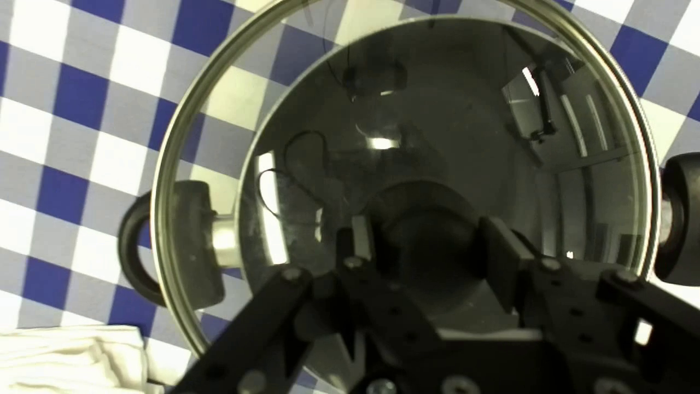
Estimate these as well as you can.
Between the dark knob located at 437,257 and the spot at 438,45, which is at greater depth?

The spot at 438,45 lies farther out.

